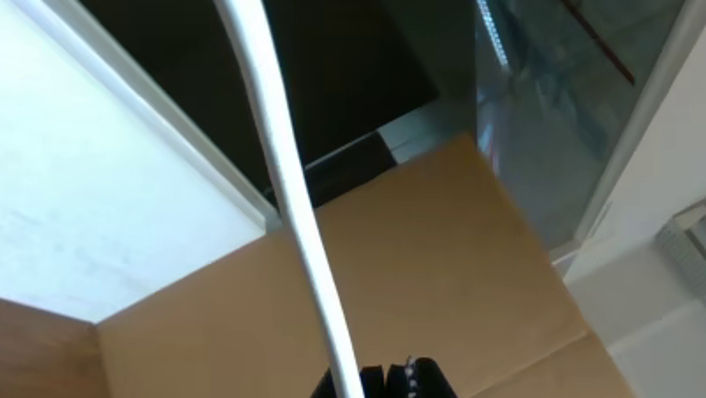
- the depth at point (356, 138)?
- 1.099 m
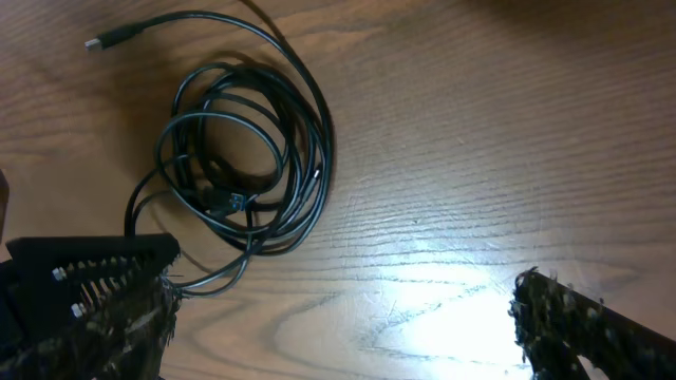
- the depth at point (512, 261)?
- 0.222 m
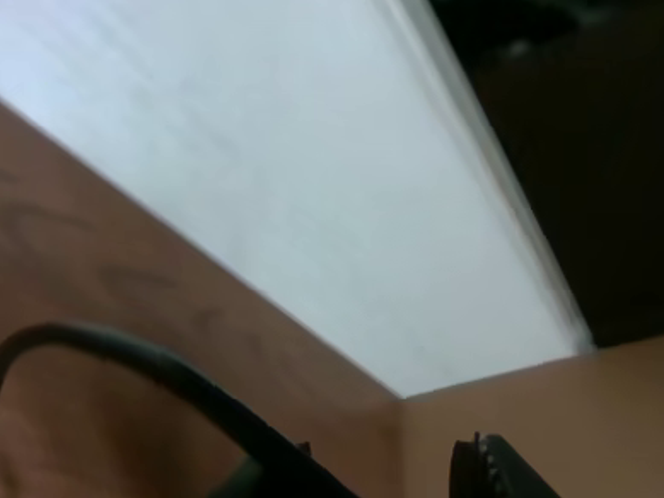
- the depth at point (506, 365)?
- 0.991 m
